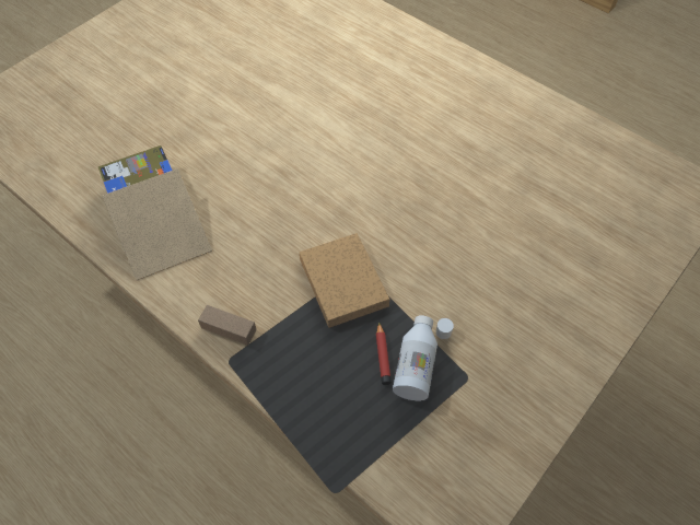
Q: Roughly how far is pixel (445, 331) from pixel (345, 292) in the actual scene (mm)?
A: 177 millimetres.
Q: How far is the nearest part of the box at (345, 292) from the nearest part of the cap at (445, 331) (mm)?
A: 87 millimetres.
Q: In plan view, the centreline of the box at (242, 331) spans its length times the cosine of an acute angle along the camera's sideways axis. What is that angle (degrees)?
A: 22°.
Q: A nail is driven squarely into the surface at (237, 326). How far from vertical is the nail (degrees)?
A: 0°.
